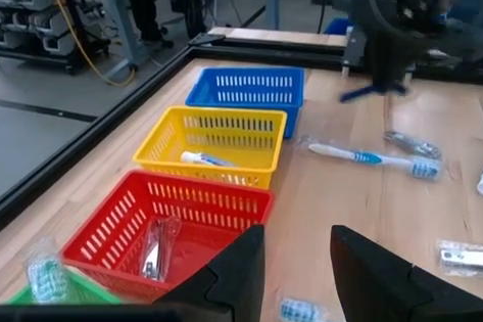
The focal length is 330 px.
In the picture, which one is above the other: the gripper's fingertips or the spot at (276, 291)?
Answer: the gripper's fingertips
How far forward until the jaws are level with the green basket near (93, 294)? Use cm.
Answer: 10
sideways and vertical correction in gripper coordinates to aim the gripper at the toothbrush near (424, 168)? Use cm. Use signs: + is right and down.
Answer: [17, 6]
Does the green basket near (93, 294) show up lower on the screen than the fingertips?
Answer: yes
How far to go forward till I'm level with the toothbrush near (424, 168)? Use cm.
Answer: 27
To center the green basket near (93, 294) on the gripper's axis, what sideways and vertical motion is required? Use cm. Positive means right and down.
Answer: [-14, 10]
